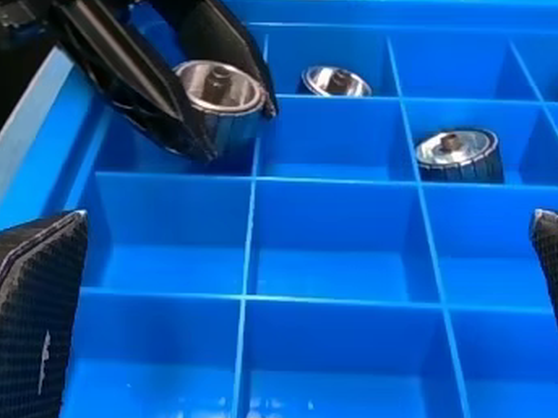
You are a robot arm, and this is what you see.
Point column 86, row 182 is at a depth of 20.1 cm.
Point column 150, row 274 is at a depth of 22.1 cm.
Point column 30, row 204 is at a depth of 17.7 cm.
